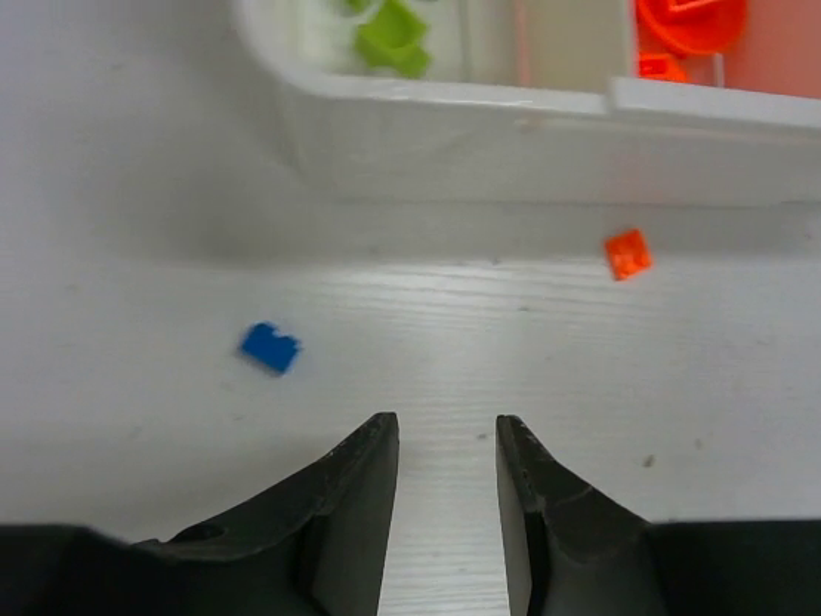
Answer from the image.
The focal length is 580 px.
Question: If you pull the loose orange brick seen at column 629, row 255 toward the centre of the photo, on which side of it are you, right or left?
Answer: Left.

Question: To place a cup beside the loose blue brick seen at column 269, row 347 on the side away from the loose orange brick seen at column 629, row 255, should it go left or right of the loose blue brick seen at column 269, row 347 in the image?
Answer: Left.

